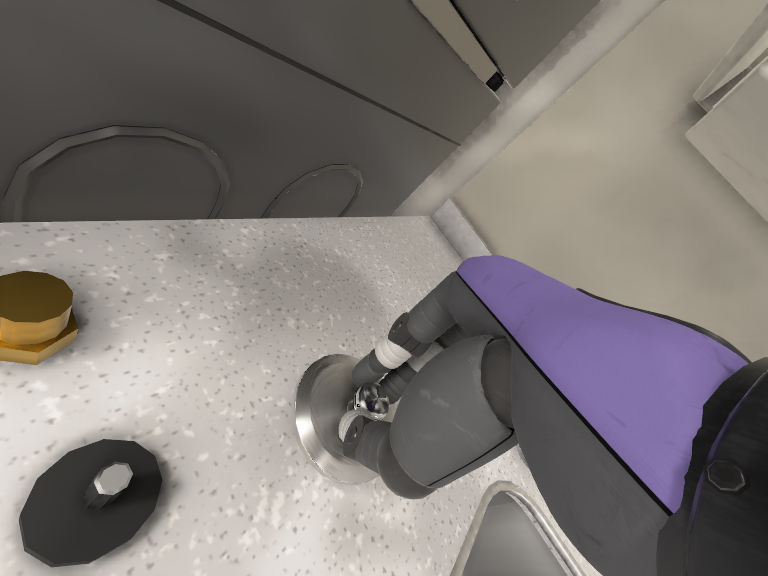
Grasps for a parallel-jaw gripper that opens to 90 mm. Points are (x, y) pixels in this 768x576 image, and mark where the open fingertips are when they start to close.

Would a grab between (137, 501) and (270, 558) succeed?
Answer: No

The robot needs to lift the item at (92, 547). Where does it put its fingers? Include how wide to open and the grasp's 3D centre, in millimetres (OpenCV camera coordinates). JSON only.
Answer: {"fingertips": [[14, 455], [172, 532]], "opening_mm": 62, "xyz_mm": [-107, 78, 124]}

